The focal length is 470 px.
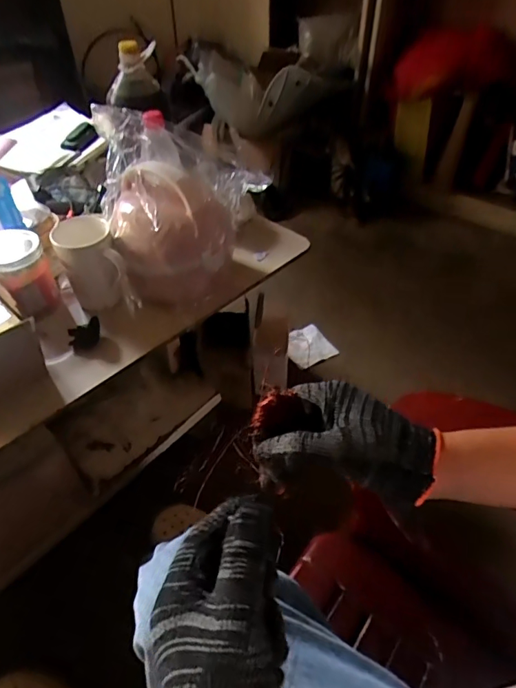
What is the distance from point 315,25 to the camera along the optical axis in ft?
4.531

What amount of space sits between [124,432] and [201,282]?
0.443m

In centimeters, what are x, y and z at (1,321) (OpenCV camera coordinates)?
(-31.6, -2.8, 58.5)

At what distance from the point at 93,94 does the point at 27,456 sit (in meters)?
1.526

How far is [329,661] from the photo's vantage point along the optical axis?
398 mm

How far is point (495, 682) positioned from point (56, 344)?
2.191 ft

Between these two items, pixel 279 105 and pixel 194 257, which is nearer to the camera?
pixel 194 257

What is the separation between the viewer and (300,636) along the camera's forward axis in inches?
15.98

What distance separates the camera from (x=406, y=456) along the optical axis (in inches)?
12.20

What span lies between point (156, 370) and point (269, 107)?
3.000 ft

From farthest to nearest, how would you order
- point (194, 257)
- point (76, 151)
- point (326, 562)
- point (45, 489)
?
1. point (76, 151)
2. point (45, 489)
3. point (194, 257)
4. point (326, 562)

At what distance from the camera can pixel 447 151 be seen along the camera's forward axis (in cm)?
165.7

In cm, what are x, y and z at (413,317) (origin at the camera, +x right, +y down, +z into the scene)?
(60.1, -10.3, 179.9)

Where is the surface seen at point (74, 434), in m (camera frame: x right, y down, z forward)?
(-0.359, 0.176, 0.932)

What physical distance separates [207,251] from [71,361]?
0.240 m

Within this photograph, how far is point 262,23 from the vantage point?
1.938 meters

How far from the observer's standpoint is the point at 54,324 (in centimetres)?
67.8

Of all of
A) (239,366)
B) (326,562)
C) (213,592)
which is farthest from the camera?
(239,366)

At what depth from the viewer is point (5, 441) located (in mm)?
568

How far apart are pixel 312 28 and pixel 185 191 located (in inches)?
43.94

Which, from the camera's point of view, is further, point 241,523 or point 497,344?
point 497,344

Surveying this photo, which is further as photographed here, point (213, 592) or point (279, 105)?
point (279, 105)

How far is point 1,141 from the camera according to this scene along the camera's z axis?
39.41 inches
